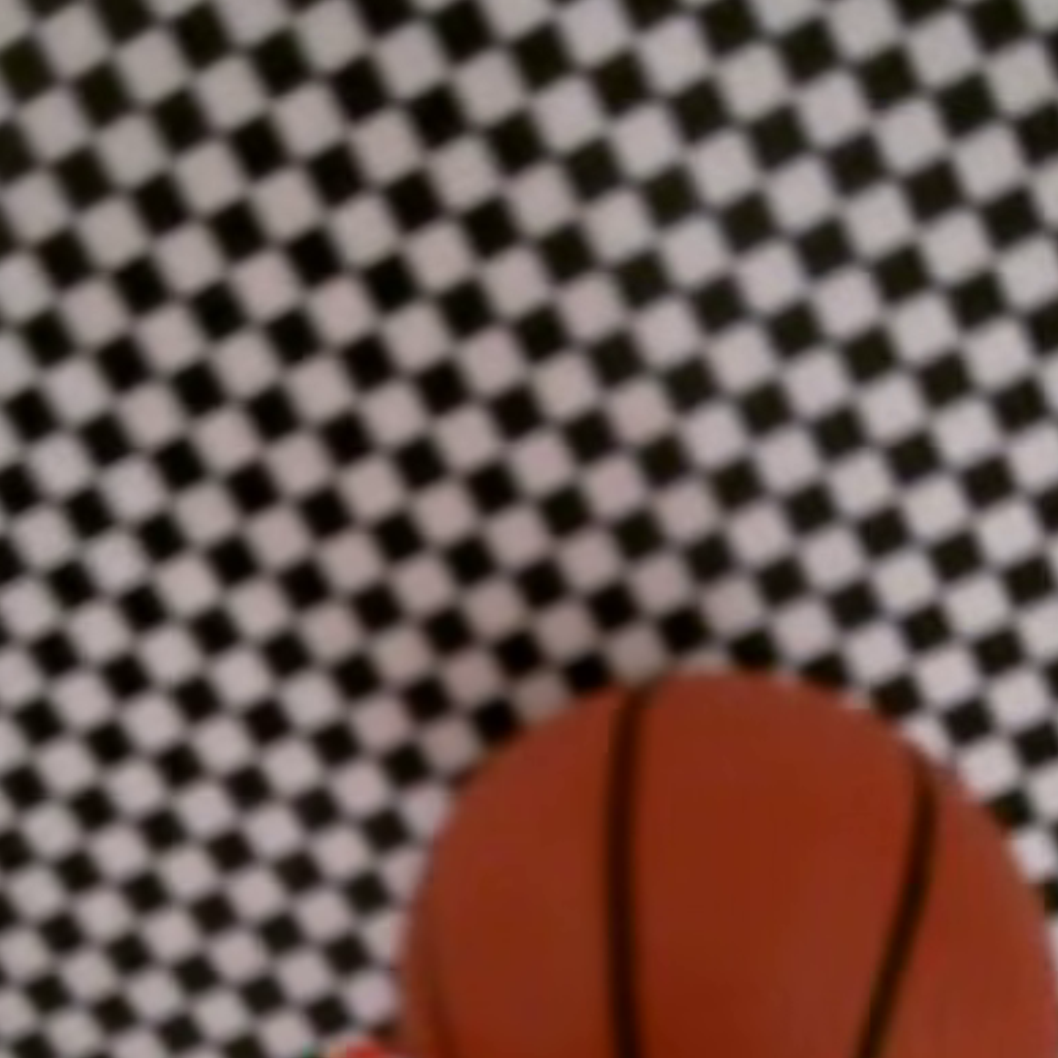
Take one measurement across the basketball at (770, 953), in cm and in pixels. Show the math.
Actual span ≈ 5.4 cm
Edge pixels: (404, 953), (1051, 953)
Span in pixels = 1051 - 404 = 647 px
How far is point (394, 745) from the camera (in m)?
0.127
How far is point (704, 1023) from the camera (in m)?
0.068
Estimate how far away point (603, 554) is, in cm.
12.1
